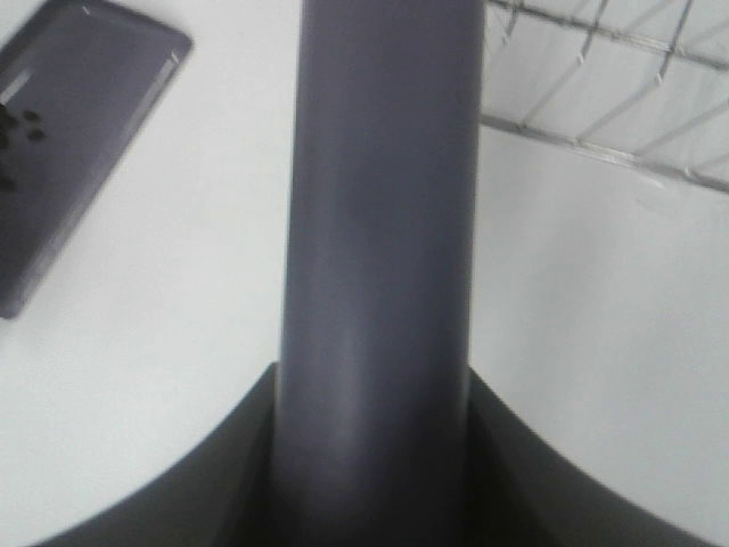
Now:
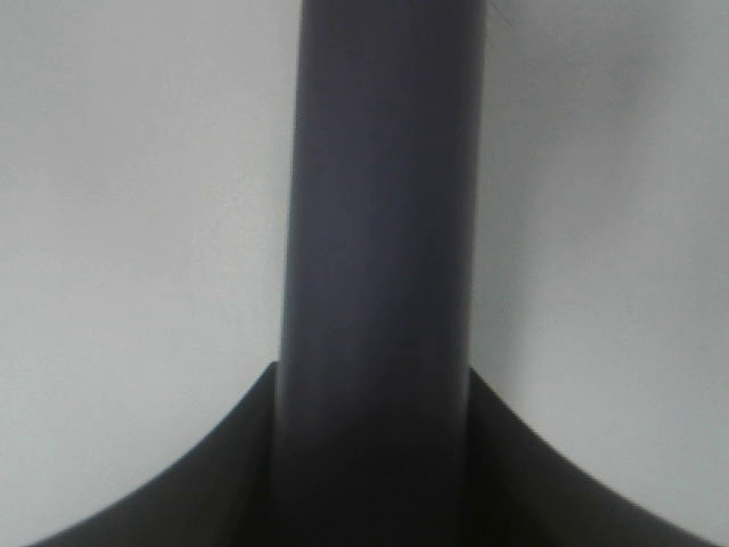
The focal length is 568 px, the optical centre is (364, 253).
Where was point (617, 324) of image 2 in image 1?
hidden
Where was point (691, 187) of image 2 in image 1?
[579, 441]
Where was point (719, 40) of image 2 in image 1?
[605, 367]
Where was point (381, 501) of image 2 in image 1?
moved
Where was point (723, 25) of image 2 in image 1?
[608, 360]
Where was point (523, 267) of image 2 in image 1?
hidden
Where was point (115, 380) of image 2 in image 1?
hidden
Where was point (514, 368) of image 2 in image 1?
hidden
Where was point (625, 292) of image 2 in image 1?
hidden
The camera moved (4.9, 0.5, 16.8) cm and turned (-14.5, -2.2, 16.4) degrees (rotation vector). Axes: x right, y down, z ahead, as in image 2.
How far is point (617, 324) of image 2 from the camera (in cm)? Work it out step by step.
Match in image 1: hidden, so can't triangulate
Estimated depth ≈ 21.8 cm
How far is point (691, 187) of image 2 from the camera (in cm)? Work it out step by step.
Match in image 1: (579, 441)
Lens distortion: small
Corrected for the turn = (579, 441) rotated by (14.5, 2.2, -16.4) degrees = (619, 226)
Disparity in x = 619 - 691 = -72 px
Pixels from centre = 619 - 364 = 255 px
Depth = (focal length * move right - pixels from centre * move ahead) / disparity = (568 * 4.9 - 255 * 16.8) / (-72) = (2783.2 - 4284) / (-72) = -1500.8 / (-72) = 20.8 cm
